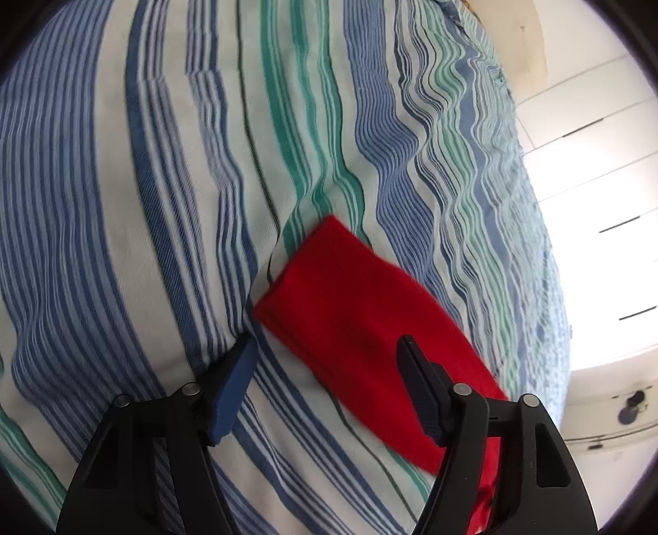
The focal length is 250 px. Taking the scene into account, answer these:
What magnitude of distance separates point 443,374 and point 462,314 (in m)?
0.129

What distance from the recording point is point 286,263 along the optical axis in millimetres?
108

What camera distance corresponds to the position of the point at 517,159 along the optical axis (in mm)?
592

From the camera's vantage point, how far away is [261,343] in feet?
0.308

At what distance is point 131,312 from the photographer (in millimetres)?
61

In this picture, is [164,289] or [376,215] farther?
[376,215]

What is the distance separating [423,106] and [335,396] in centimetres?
22.5

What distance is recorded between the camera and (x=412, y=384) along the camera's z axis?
87 millimetres

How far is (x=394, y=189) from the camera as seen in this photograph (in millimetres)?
155

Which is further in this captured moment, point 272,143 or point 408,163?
point 408,163

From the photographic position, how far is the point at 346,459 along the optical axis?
0.327 ft

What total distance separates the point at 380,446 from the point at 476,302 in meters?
0.159

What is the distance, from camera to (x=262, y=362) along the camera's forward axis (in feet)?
0.302

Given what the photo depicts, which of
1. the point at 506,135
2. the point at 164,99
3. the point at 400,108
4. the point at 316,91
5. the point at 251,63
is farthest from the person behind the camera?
the point at 506,135

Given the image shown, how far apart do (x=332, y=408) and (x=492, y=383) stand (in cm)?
18.1

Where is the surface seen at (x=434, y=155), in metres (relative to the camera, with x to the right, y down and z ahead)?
(0.093, -0.099, 0.189)

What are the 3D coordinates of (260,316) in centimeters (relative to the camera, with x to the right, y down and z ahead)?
(-2.6, 1.8, 9.5)

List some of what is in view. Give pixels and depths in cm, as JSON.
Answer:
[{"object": "duvet", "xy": [123, 206], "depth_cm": 6.1}]
